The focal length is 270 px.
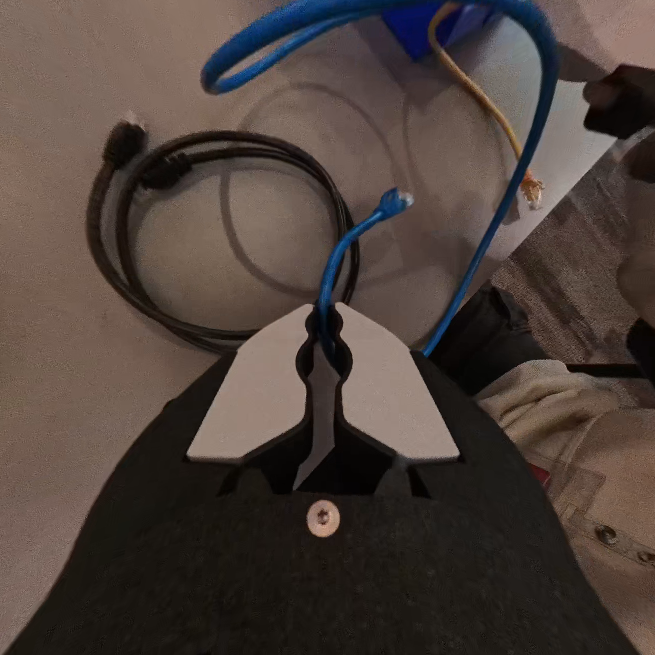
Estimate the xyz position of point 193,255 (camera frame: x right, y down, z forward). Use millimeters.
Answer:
(-87, -47, 179)

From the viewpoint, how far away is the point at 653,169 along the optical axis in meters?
0.186

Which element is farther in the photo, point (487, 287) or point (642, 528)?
point (487, 287)

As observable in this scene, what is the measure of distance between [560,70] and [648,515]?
254 mm

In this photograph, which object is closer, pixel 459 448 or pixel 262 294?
pixel 459 448

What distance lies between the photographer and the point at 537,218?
266 mm

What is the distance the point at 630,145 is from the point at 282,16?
2.247 meters

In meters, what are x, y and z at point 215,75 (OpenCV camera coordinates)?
(-0.044, -0.098, 0.107)

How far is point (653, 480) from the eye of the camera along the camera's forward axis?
17.2 cm

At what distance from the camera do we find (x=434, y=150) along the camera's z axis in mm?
243

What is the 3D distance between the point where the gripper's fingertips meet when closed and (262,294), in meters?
0.064

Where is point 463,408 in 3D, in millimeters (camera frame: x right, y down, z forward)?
(37, 22, 75)

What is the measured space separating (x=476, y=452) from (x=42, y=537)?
0.700ft

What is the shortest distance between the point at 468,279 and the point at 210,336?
0.199 meters

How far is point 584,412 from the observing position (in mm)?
264

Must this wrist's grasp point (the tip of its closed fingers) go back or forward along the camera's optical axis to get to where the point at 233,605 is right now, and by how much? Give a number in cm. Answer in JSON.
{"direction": "back", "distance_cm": 10.3}

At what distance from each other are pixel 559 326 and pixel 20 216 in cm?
156.6

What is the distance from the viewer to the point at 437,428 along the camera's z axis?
6.9 centimetres

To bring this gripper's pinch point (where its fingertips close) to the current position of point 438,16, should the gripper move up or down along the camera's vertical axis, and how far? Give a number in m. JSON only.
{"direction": "up", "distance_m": 0.224}

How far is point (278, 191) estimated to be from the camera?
7.90 inches

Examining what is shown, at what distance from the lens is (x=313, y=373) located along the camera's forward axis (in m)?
0.191

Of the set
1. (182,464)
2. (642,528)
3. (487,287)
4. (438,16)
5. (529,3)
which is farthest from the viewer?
(487,287)

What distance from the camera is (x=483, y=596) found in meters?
0.040

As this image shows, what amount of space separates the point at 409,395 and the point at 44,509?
19.8cm

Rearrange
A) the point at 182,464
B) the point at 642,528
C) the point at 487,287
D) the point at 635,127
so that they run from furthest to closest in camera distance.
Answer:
the point at 487,287, the point at 642,528, the point at 635,127, the point at 182,464

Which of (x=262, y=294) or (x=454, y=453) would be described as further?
(x=262, y=294)

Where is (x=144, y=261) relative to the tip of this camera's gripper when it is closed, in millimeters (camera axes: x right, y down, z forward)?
(-112, -31, 28)
